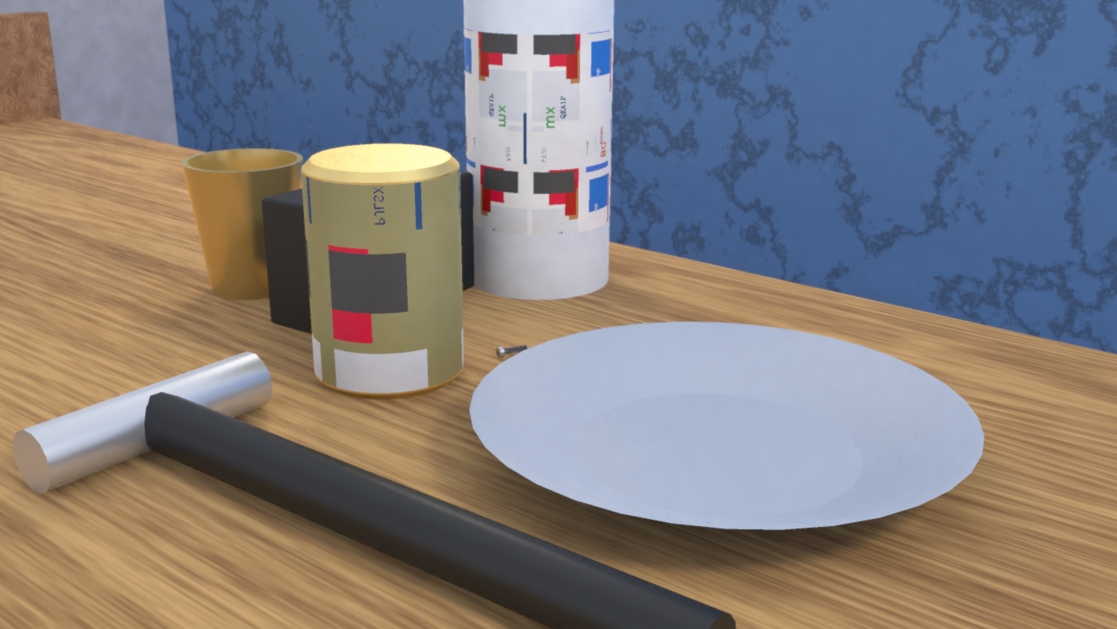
lens-to-bolt seen at (509, 350) distance (inches): 24.2
depth reading for the hammer seen at (346, 500) (inches): 16.7
the can seen at (384, 269) distance from lens (inches): 21.1
straight-line distance the hammer seen at (346, 500) to the can seen at (384, 269) (inches): 5.6
closer to camera (pixel (591, 439) vs the cup seen at (237, 213)): pixel (591, 439)
